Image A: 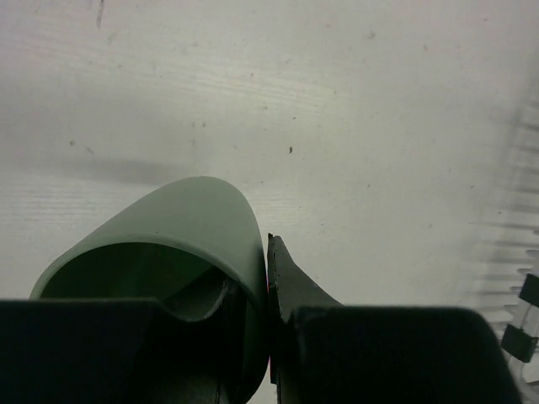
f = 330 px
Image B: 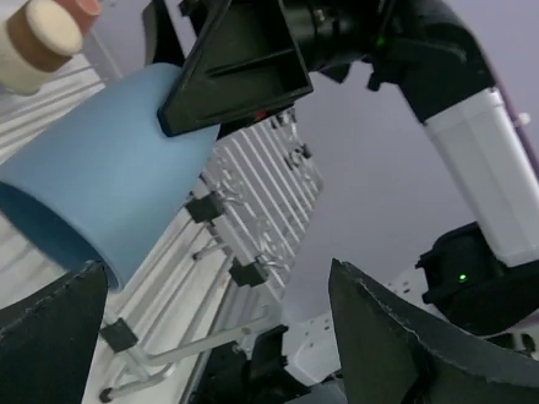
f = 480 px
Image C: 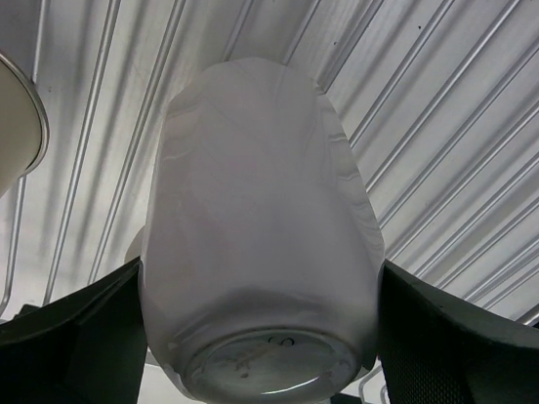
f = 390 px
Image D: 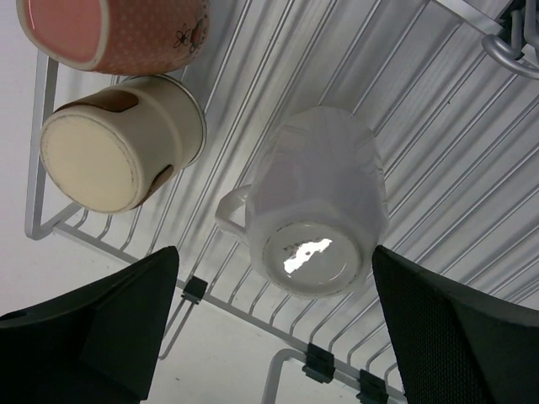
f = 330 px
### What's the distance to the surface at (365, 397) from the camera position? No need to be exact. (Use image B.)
109 mm

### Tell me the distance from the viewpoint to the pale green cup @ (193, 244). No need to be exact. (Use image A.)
101 mm

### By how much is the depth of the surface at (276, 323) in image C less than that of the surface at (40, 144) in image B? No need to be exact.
112 mm

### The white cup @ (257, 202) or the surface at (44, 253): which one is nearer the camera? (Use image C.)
the white cup @ (257, 202)

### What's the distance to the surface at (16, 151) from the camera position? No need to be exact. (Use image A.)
225 mm

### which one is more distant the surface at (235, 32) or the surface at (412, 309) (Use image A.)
the surface at (235, 32)

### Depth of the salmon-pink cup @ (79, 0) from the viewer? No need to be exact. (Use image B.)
526 mm

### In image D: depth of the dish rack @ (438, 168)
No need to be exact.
283 mm

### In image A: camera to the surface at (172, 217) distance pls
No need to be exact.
119 mm

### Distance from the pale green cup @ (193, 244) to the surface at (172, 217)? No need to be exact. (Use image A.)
23 mm

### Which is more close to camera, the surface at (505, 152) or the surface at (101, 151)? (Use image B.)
the surface at (101, 151)

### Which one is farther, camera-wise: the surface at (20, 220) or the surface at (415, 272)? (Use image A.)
the surface at (415, 272)

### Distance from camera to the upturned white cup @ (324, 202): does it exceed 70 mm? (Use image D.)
yes

